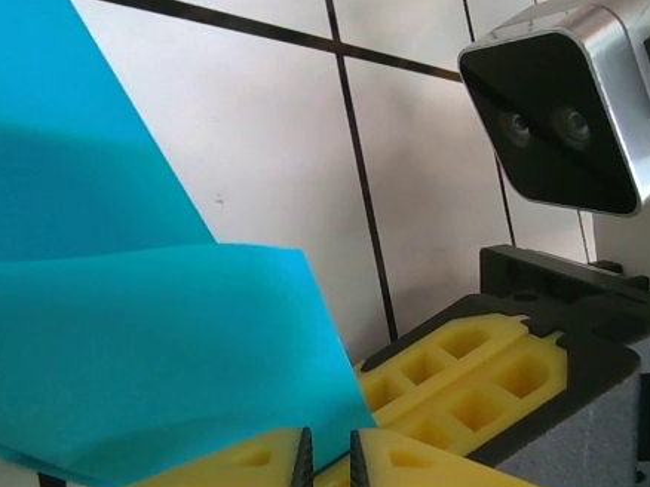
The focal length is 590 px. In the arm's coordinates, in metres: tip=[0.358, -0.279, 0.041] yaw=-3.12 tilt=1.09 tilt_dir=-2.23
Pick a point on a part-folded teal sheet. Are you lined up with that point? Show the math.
Part-folded teal sheet: at (54, 318)
Spot straight below the gripper: (204, 448)
Offset right in the image ~ -0.041 m
Offset up in the image ~ 0.018 m
Image right, in the arm's axes = (cos(yaw), sin(yaw)) = (cos(-3.12), sin(-3.12)) = (-1.000, -0.022)
Image up, in the arm's axes = (-sin(yaw), cos(yaw)) = (0.022, -1.000)
Move = offset right * image right + offset up * image up = -0.041 * (-1.000, -0.022) + 0.018 * (0.022, -1.000) = (0.041, -0.017) m
New position = tip + move = (0.358, -0.279) + (0.041, -0.017) = (0.399, -0.296) m
Distance to move = sqrt(0.041**2 + (-0.017)**2) = 0.044 m
Lined up (within 0.02 m)? 0.044 >= 0.02, so no
